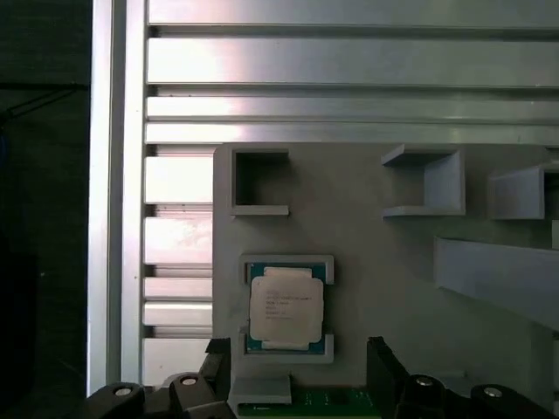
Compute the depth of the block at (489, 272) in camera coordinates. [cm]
roughly 16.6 centimeters
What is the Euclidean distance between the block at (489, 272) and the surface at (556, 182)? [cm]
roughly 8.1 centimeters
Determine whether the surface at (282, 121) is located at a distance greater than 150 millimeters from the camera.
yes
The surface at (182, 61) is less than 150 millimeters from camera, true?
no
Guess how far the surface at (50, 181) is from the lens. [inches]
roughly 42.4 inches
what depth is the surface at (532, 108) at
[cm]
roughly 22.9 centimeters
